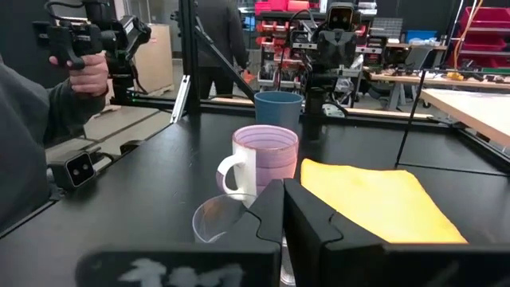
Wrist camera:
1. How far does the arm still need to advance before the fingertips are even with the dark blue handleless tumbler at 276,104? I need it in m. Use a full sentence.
The approach-axis offset between the TCP and the dark blue handleless tumbler at 276,104 is 0.328 m.
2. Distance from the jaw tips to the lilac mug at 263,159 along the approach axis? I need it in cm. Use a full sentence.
The lilac mug at 263,159 lies ahead of the gripper tips, along the gripper axis, by 18.4 cm.
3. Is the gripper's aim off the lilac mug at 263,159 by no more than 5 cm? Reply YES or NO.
NO
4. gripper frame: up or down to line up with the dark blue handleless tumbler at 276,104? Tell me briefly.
Shift down.
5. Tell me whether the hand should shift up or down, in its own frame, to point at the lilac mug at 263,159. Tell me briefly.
It's down in the gripper's frame.
